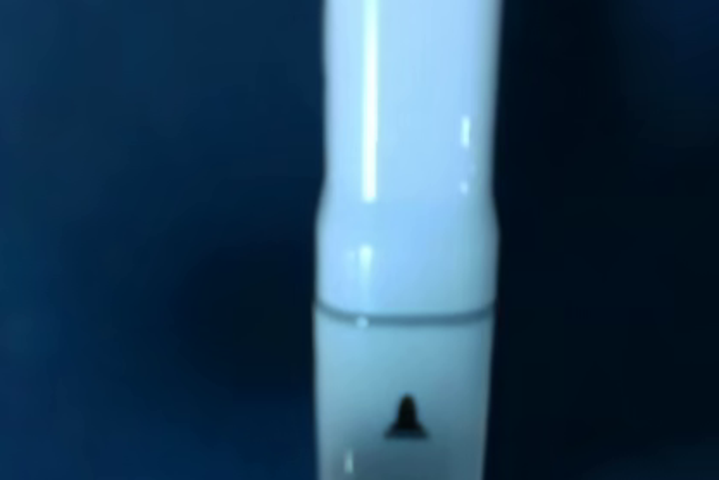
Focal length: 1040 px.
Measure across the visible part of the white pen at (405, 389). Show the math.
Real span ≈ 1.6 cm
Endpoints: (315, 387), (486, 392)
Span in the image = √((486 - 315)² + (392 - 387)²) = 171 px
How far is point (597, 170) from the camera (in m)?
0.142
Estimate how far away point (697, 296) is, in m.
0.152
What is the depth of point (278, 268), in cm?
14.8
